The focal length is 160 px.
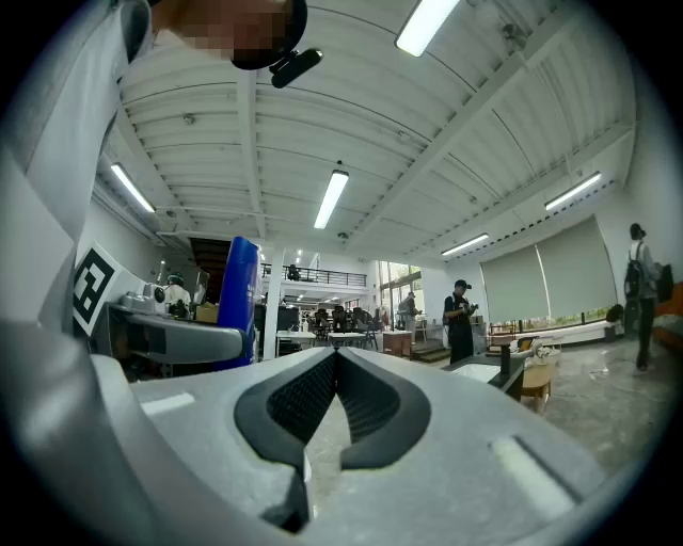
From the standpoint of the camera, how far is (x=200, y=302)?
9.137ft

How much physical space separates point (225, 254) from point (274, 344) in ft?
8.371

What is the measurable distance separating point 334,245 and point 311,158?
2237mm

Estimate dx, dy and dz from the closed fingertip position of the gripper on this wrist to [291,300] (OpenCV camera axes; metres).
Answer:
(-1.694, 1.040, 5.505)

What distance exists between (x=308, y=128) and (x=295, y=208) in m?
1.430

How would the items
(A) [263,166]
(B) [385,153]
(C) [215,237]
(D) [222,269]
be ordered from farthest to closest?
1. (D) [222,269]
2. (C) [215,237]
3. (A) [263,166]
4. (B) [385,153]

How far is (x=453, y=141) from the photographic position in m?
1.112

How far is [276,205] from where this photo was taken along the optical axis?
246.6 cm

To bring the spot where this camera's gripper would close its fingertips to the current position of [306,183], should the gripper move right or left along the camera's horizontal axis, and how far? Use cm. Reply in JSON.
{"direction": "left", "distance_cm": 43.8}

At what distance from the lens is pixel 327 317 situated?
5166 millimetres

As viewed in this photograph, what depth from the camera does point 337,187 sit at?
1.708 metres

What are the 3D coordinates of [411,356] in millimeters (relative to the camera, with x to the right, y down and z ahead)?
(1722, 2075, 3382)

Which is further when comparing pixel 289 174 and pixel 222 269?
pixel 222 269

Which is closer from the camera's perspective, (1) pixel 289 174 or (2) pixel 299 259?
(1) pixel 289 174

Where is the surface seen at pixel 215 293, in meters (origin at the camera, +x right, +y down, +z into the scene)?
(-3.674, 0.710, 4.058)

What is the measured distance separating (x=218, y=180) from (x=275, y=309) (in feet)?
7.851

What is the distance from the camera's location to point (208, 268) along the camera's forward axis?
358.9 cm

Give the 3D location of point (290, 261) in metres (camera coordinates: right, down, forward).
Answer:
(-1.687, -0.283, 5.477)

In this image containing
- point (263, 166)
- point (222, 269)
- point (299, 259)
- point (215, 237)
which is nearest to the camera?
point (263, 166)

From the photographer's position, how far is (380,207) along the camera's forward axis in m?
2.357

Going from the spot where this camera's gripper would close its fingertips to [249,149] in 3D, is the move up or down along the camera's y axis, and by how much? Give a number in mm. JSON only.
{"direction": "up", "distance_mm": 1292}

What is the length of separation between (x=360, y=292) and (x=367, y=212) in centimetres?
373.6

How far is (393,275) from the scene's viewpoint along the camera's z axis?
587.1 centimetres

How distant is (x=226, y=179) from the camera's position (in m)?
1.818

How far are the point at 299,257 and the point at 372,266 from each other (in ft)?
9.388

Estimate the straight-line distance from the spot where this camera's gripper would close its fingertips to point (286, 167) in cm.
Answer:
221.7

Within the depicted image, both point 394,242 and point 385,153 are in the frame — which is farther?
point 394,242
